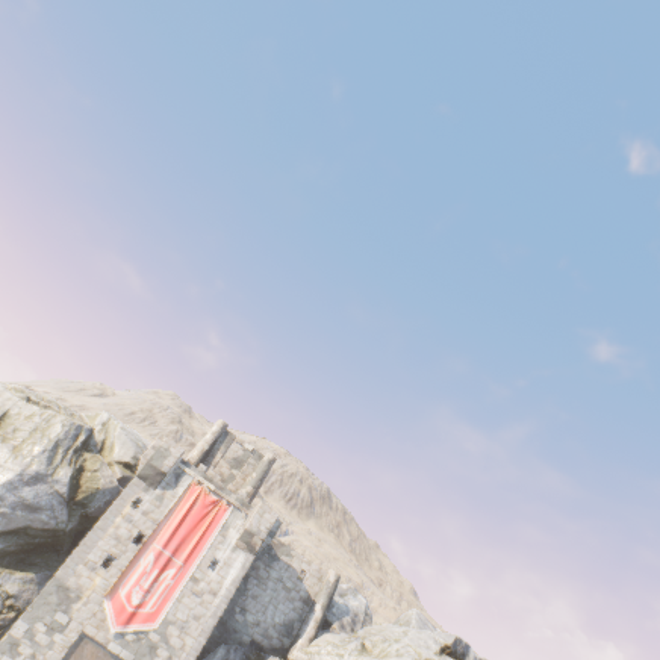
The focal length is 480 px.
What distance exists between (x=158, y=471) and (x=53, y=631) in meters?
9.40

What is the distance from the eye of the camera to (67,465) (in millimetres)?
29897

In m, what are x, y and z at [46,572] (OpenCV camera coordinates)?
(-16.18, 13.91, 27.28)

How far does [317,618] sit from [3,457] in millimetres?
22155

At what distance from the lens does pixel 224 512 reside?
3079 centimetres

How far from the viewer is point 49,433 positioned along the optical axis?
30.4m

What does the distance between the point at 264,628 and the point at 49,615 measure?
508 inches

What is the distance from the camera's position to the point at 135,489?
29.5 metres

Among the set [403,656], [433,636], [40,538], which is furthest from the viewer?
[433,636]

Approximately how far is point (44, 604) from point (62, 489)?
6.21m

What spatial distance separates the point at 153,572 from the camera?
2758 cm

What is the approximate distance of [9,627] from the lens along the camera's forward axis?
2556cm

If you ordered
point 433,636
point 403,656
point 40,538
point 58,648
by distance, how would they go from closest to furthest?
point 58,648
point 40,538
point 403,656
point 433,636

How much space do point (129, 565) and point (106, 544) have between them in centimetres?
179

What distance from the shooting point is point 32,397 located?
114 ft

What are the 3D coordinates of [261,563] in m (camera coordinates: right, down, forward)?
(-4.77, 16.21, 32.95)

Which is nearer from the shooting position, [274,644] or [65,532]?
[65,532]

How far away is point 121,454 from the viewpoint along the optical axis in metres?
33.6

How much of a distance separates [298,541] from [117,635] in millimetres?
50324

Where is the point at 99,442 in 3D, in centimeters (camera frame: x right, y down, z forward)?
(-1607, 793, 3355)

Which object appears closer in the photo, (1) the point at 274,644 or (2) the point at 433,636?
(1) the point at 274,644

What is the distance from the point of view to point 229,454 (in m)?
38.0

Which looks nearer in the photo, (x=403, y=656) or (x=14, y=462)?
(x=14, y=462)
